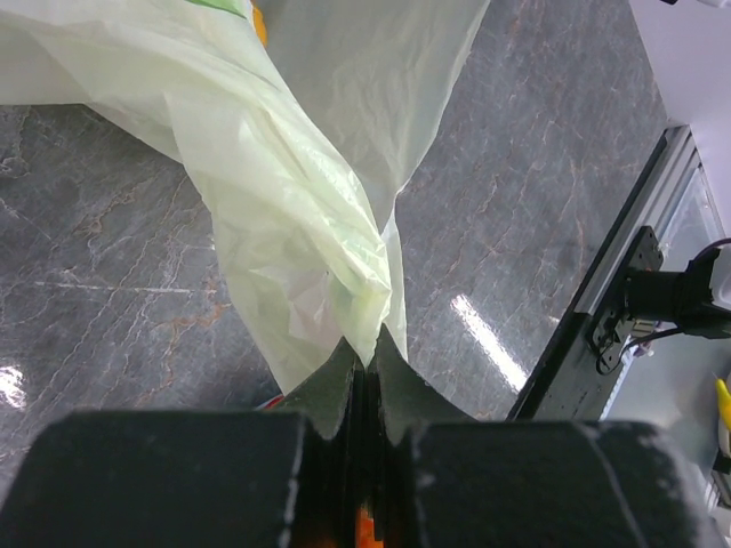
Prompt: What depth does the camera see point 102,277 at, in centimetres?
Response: 24.7 cm.

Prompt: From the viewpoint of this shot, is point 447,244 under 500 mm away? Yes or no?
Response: Yes.

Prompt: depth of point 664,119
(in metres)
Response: 0.638 m.

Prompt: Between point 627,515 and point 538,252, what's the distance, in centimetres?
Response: 47.5 cm.

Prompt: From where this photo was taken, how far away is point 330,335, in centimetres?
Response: 14.8 cm.

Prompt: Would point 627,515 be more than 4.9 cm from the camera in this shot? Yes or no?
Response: No.

